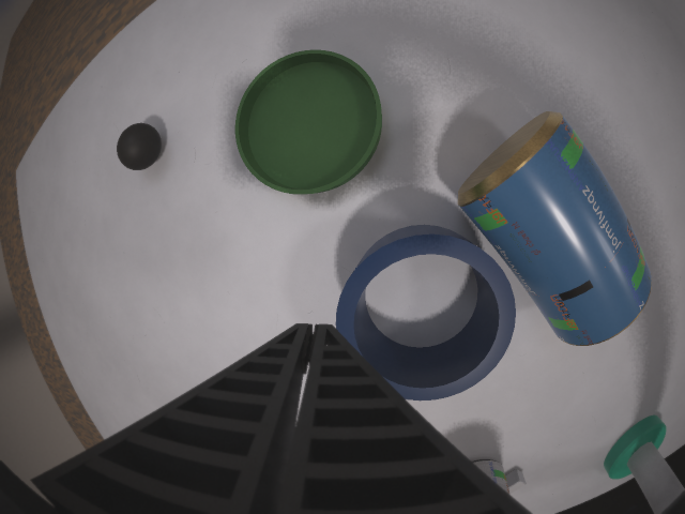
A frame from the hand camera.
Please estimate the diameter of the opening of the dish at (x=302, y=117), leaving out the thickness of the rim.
about 9.0 cm
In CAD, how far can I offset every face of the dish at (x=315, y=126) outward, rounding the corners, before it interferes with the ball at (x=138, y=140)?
about 7.6 cm
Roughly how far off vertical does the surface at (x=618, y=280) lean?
about 88 deg
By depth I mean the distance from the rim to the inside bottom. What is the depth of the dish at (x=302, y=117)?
about 1.2 cm
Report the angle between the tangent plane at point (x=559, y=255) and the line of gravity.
about 57 deg
